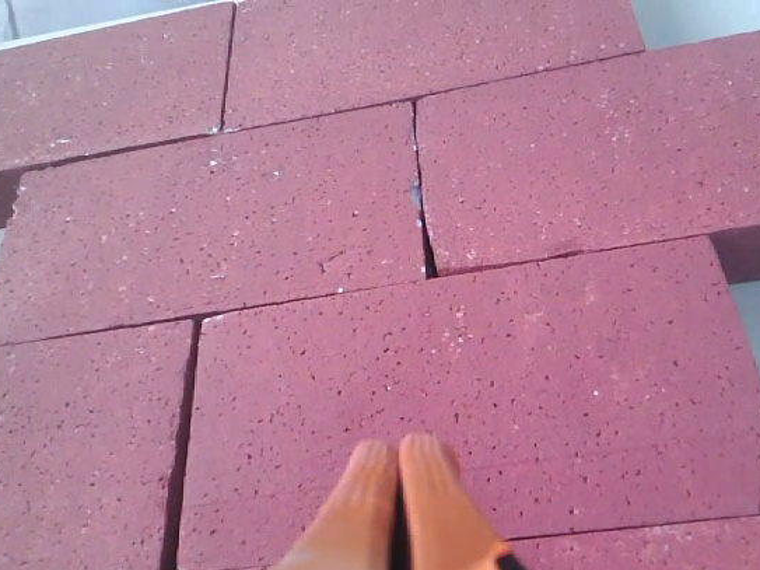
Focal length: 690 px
Which is in closer range of the fingertips, the speckled brick near x=592, y=385 or the red brick near x=328, y=56?
Answer: speckled brick
